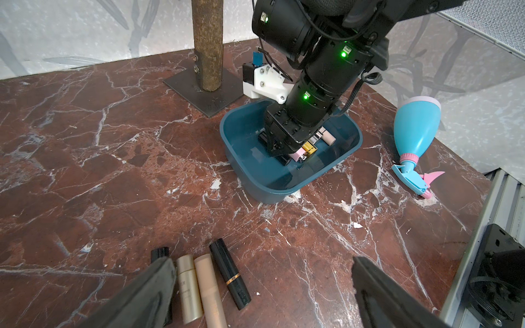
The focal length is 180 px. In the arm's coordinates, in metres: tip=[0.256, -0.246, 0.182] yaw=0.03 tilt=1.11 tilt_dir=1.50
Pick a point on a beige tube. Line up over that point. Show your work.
Beige tube: pixel (212, 302)
Spot straight below the gripper: (236, 289)
Error right in the picture ≈ -0.026 m
Error up in the picture ≈ -0.012 m
Picture right, in the arm's axes = (cos(yaw), sin(yaw)) = (cos(0.03), sin(0.03)) = (1.000, 0.030)
Picture up, in the arm's axes = (-sin(yaw), cos(yaw)) = (-0.030, 1.000)
Move = error right × picture right + error up × picture up = -0.026 × (1.000, 0.030) + (-0.012) × (-0.030, 1.000) = (-0.026, -0.013) m
New position = tip + move = (0.256, -0.246) + (-0.026, -0.013) = (0.230, -0.259) m
Distance to move = √((-0.026)² + (-0.013)²) = 0.029 m
Lined up already (within 0.02 m)? 0.029 ≥ 0.02, so no
